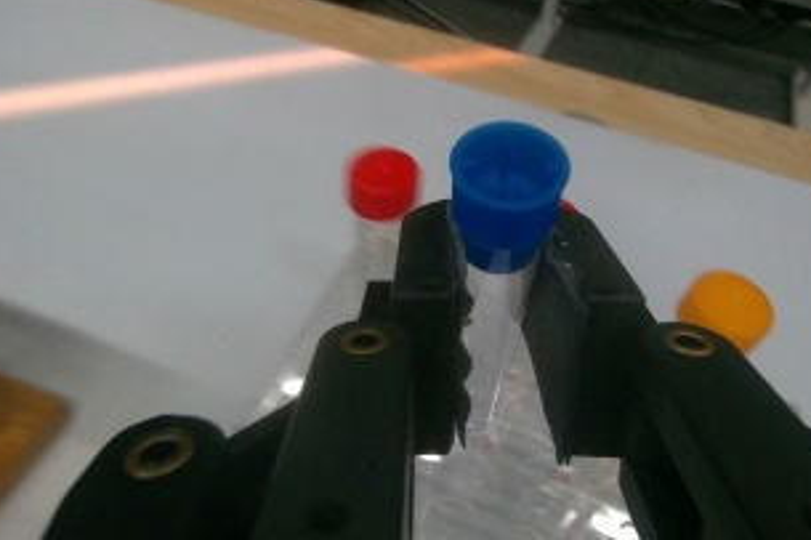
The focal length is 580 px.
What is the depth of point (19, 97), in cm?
36.5
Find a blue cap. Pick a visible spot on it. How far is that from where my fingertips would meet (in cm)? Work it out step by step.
Where the fingertips would meet: at (480, 253), depth ~ 11.2 cm
Blue cap: at (509, 160), depth ~ 6.9 cm
Forward = object depth - fingertip depth = 6.9 - 11.2 = -4.3 cm
Right of the fingertips ~ 0.0 cm
Down from the fingertips ~ -1.4 cm
Total distance = sqrt(forward**2 + right**2 + down**2) = sqrt((-4.3)**2 + 0.0**2 + (-1.4)**2) = 4.5 cm
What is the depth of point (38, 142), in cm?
33.7
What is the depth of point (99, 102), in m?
0.367
